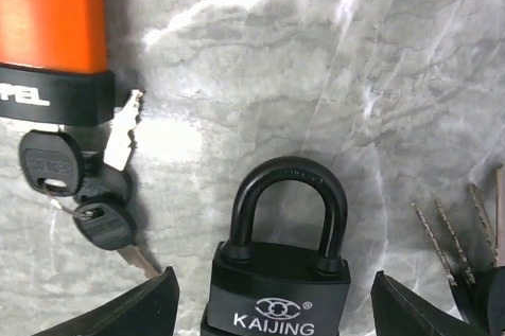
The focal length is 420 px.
L/R of the dark key seen at (50, 156) w.r.t. gripper: left
jaw tip to the shackle seen at (293, 169) distance (inches): 1.6
forward distance from the fingertips along the approach axis to the dark key seen at (50, 156) (inches): 1.1
gripper tip distance to the padlock seen at (272, 318) (inches): 0.7
